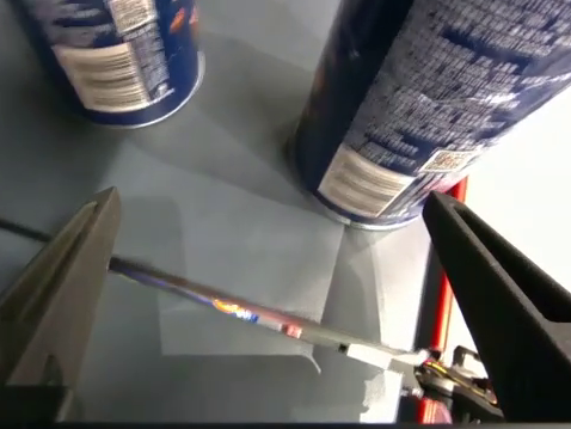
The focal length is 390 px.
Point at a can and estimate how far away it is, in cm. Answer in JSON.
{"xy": [117, 50], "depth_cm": 13.9}
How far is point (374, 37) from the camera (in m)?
0.097
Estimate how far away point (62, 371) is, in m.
0.084
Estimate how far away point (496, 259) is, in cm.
9.8
